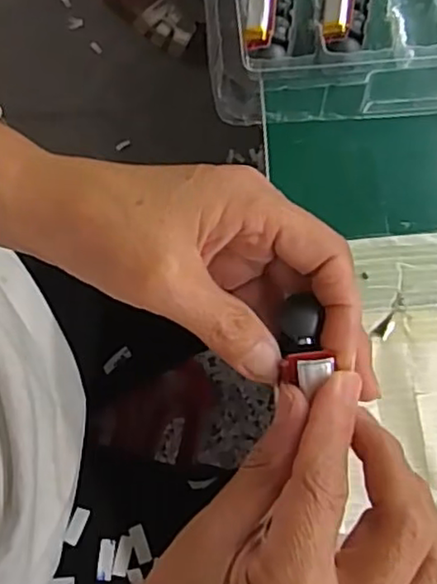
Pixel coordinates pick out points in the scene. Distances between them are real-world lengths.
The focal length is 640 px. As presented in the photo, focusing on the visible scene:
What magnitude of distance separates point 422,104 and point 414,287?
0.350 feet

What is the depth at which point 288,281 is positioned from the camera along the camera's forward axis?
258 millimetres

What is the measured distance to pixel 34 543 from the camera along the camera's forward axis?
0.388 metres

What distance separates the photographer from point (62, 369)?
462 millimetres

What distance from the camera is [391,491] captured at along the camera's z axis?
0.211m

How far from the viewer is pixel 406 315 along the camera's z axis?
1.148 feet

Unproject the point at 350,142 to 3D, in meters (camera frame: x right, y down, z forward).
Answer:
(0.077, -0.086, 0.371)

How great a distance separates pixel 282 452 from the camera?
228mm

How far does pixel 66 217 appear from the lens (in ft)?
0.765

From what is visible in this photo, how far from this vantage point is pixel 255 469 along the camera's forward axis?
23.2cm

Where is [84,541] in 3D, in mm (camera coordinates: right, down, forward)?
(-97, 180, 470)

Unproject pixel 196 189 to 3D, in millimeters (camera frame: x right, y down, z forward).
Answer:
(-8, -37, 235)

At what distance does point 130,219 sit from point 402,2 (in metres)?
0.261

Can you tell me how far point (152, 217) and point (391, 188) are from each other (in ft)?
0.612

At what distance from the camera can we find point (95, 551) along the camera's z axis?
0.464 meters
